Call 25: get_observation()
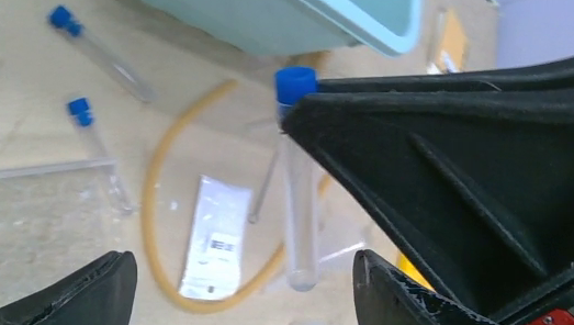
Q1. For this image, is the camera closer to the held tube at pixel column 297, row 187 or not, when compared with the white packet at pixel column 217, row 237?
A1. Yes

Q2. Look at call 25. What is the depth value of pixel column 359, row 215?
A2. Roughly 540 mm

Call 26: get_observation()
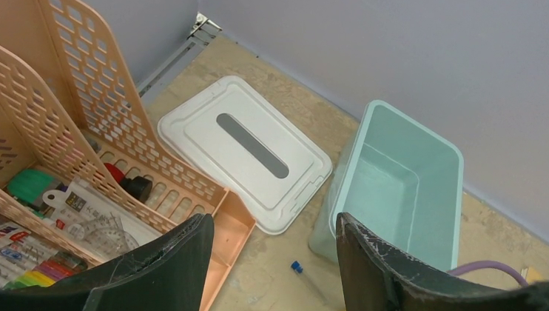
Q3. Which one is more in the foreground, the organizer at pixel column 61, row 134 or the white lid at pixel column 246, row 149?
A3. The organizer

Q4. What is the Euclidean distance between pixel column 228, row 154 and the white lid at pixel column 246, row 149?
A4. Roughly 36 mm

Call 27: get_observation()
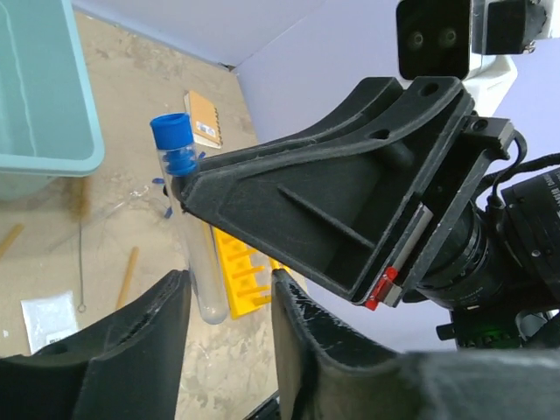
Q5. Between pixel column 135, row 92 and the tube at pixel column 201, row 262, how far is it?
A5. Roughly 592 mm

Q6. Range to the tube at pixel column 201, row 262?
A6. Roughly 131 mm

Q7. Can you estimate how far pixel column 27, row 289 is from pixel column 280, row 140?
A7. Roughly 378 mm

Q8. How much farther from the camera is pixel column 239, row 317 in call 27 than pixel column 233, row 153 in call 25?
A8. 252 mm

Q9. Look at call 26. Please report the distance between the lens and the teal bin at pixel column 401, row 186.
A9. Roughly 675 mm

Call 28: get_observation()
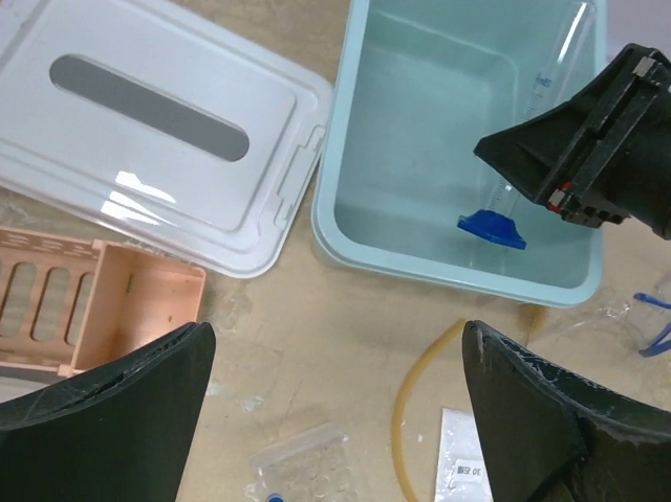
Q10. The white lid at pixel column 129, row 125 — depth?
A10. Roughly 389 mm

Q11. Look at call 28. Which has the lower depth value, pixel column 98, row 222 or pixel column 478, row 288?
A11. Pixel column 478, row 288

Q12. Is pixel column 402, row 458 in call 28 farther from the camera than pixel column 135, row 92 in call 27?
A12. No

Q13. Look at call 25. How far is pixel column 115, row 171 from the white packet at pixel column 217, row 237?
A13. Roughly 104 mm

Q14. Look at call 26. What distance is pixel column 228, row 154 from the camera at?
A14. Roughly 570 mm

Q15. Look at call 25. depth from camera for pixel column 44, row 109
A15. Roughly 289 mm

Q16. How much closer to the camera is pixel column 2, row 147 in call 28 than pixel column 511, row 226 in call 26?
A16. 380 mm

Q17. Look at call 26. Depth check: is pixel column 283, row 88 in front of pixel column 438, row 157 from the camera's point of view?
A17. No

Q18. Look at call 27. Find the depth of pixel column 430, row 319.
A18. Roughly 766 mm

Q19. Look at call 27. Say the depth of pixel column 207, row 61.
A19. Roughly 871 mm

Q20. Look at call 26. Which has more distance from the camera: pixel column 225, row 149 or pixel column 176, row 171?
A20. Pixel column 225, row 149

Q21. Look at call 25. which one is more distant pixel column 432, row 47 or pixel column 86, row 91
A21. Pixel column 432, row 47

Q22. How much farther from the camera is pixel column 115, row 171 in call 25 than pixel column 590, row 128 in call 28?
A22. 73 mm

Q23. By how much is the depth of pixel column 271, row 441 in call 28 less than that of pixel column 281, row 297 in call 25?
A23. 61 mm

